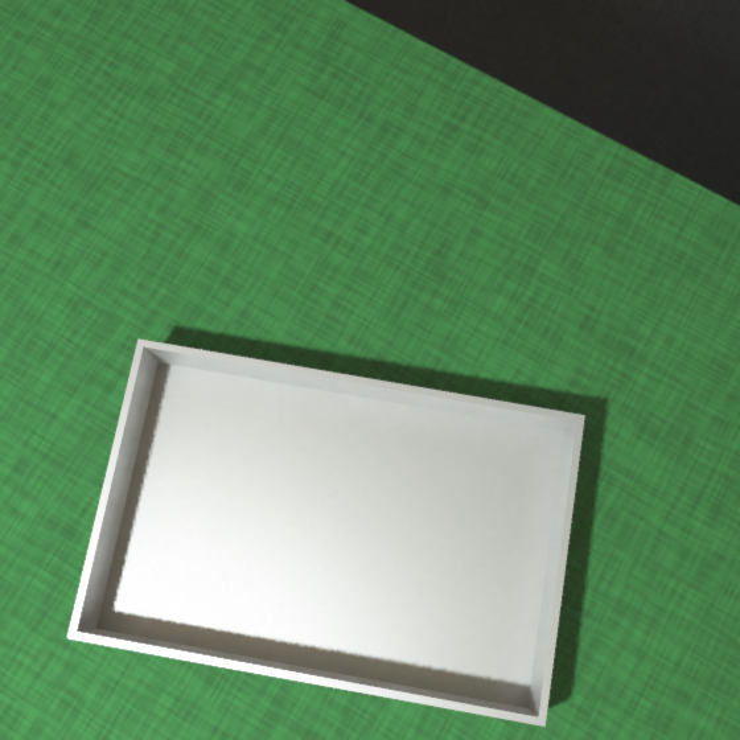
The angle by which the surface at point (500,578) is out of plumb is 90 deg.
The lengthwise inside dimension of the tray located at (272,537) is 22.0cm.
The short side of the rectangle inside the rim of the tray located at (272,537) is 14.1cm.
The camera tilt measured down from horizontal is 77 deg.
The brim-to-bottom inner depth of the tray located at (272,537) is 3.3cm.
